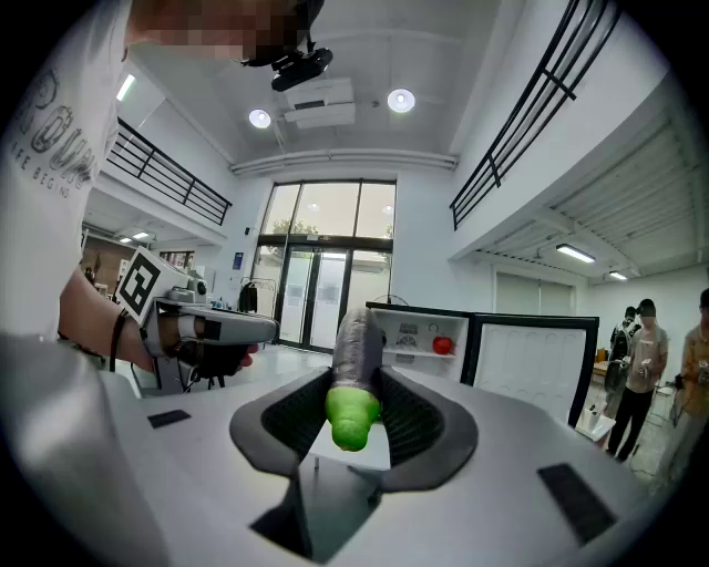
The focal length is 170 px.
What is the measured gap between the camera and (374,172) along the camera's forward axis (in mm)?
3773

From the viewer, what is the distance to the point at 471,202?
2.568m

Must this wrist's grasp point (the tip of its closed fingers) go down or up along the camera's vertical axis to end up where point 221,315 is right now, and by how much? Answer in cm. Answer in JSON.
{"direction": "up", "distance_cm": 2.2}

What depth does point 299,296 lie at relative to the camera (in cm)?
381.0

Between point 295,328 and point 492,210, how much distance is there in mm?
4330

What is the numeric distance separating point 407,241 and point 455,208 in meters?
1.373

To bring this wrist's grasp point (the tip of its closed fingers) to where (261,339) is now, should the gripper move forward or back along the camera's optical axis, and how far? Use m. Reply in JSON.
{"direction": "forward", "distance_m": 0.052}

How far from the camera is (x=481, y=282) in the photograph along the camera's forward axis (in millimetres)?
3063

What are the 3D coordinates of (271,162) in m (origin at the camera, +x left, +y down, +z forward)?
(2.269, -3.310, 3.698)

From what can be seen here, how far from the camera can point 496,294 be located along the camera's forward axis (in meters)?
2.978

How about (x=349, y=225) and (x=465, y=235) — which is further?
(x=349, y=225)

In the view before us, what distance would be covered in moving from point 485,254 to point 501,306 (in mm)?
1192

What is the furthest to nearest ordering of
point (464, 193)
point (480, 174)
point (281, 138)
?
point (281, 138) > point (464, 193) > point (480, 174)

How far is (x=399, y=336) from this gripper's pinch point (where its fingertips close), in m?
0.733

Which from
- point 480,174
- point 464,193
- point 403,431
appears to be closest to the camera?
point 403,431

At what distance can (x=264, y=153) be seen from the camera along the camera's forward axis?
3.744 meters

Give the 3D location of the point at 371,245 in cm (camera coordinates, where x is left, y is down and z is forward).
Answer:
(-37.3, -86.2, 371.4)

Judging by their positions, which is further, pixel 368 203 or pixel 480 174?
pixel 368 203

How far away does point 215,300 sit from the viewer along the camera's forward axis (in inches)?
141.86

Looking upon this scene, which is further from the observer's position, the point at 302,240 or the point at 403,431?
the point at 302,240

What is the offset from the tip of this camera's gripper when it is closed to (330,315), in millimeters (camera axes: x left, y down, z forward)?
(544, 661, 3589)

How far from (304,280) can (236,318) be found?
3.860 m

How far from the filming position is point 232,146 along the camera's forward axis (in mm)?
3319

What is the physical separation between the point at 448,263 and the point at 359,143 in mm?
3554

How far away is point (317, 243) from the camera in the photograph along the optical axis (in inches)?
152.51

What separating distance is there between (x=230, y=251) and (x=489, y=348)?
16.708ft

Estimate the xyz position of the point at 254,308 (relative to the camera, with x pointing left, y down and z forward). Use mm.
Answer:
(2380, 592, 3576)
